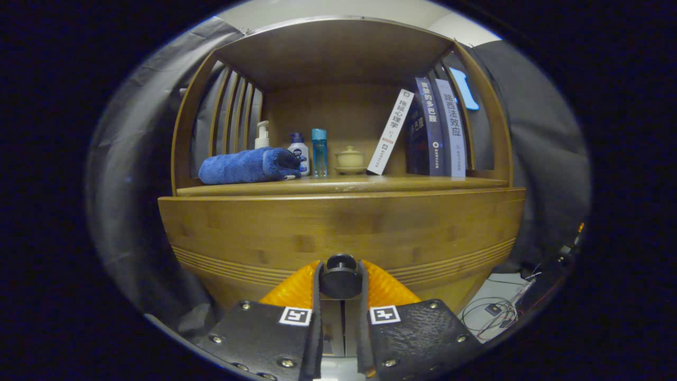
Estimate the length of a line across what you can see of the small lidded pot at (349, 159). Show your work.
Physical size ≈ 6.7 cm
Opposite edges: (336, 160), (363, 160)
Size in the image = 363 - 336 = 27 px
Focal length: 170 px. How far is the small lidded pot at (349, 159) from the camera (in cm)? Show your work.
Depth = focal length × physical size / size in the image = 170 × 6.7 / 27 = 42.2 cm
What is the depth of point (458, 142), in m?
0.261
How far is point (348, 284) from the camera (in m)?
0.113
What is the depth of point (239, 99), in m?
0.328
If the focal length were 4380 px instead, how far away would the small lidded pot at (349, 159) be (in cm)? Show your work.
Depth = focal length × physical size / size in the image = 4380 × 6.7 / 27 = 1086.9 cm
